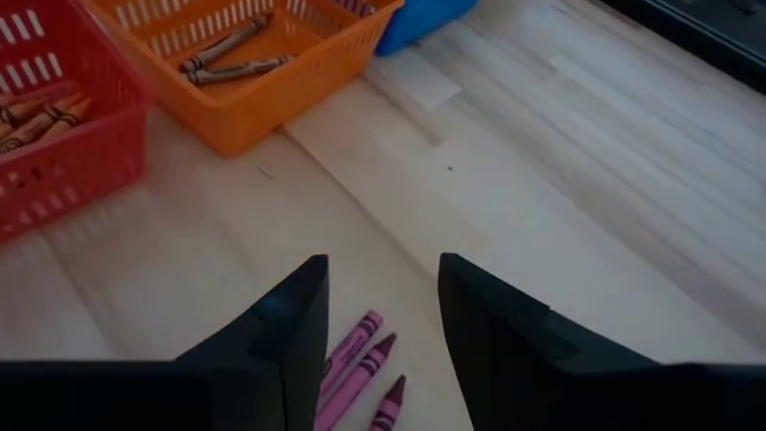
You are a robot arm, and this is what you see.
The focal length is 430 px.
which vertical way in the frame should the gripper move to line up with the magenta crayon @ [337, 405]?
Down
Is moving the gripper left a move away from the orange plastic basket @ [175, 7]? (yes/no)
No
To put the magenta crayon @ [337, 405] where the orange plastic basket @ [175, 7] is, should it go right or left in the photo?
Left
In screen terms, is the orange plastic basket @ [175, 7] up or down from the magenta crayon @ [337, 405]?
Up
